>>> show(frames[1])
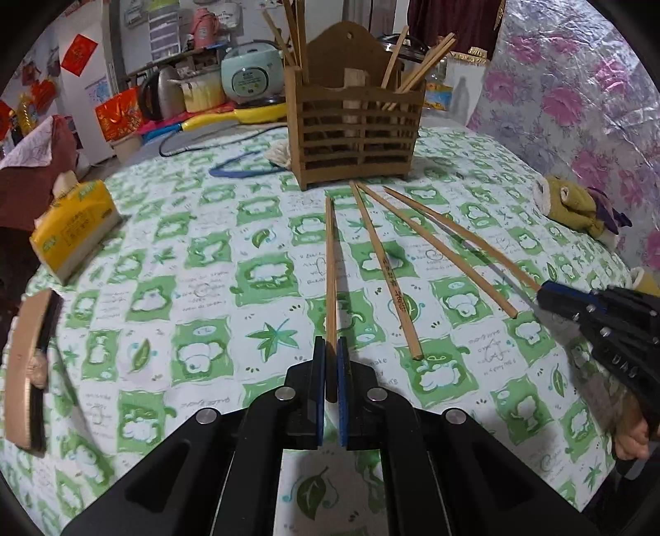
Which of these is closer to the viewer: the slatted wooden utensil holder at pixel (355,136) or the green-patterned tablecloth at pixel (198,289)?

The green-patterned tablecloth

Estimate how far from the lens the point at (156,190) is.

27.6 cm

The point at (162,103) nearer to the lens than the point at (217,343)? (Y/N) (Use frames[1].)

N

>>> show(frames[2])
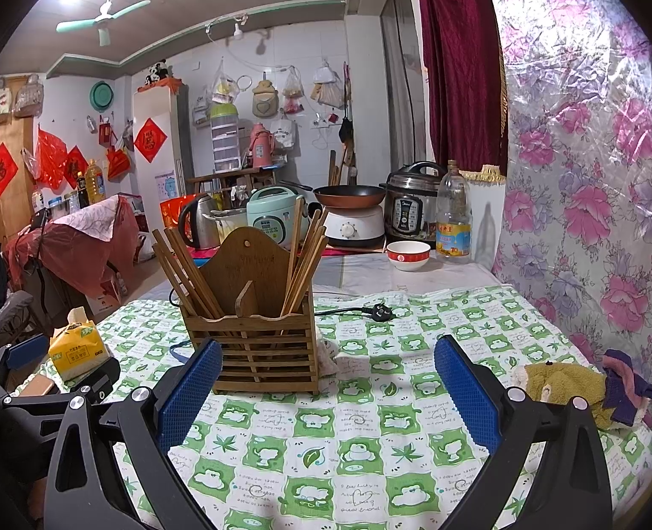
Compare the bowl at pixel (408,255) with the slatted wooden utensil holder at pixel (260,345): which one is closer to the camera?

The slatted wooden utensil holder

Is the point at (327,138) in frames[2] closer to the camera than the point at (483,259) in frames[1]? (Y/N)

N

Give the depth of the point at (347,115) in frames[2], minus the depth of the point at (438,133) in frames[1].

160.1 cm

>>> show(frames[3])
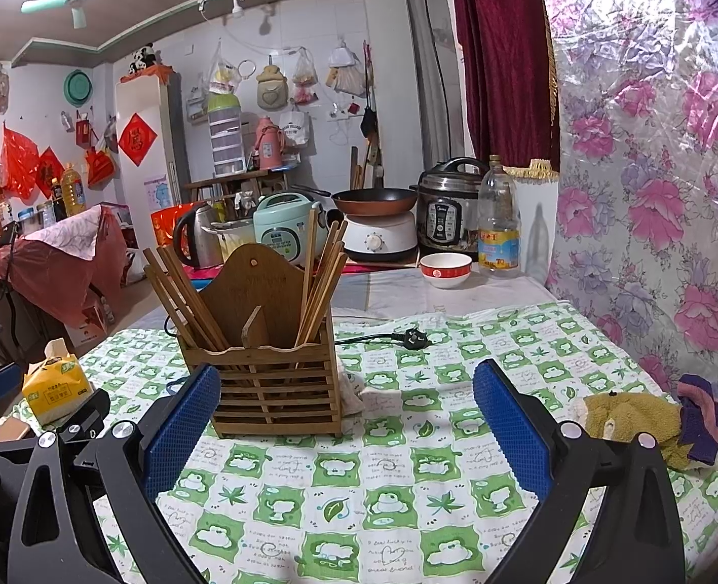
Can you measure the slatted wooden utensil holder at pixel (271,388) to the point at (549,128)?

67.6 cm

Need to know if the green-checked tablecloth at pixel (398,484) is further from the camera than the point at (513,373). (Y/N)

N

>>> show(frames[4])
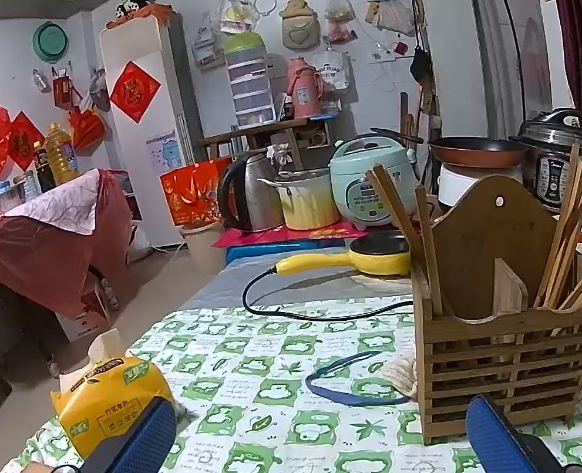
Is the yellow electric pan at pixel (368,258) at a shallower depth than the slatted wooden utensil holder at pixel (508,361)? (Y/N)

N

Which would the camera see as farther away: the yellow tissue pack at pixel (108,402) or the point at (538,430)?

The yellow tissue pack at pixel (108,402)

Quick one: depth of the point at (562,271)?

22.0 cm

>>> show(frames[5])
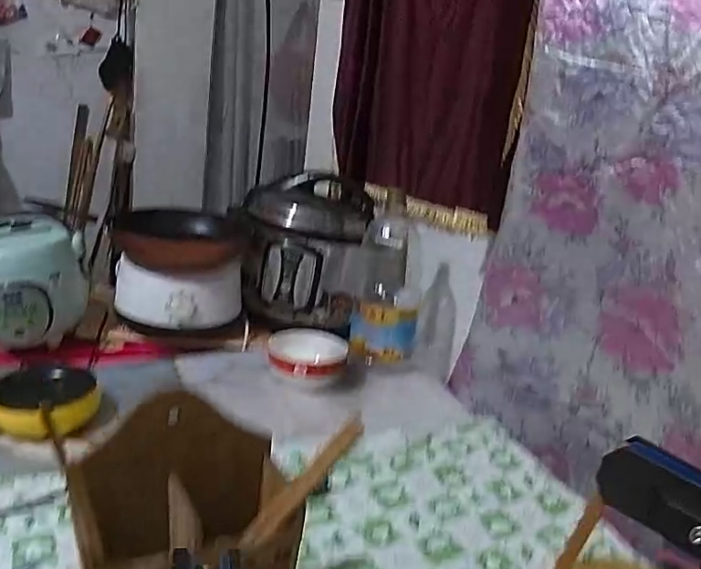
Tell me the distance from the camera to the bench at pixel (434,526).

53.2 cm

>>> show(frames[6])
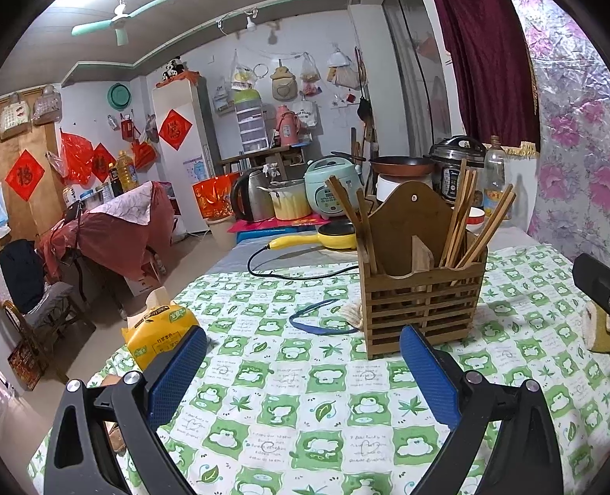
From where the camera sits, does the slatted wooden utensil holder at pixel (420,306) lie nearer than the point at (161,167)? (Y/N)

Y

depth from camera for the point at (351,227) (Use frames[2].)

83.0 cm

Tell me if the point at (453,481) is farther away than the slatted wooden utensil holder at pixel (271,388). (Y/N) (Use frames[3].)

N

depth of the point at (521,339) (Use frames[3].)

42.8 cm

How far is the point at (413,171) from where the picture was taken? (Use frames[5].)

104.9 cm

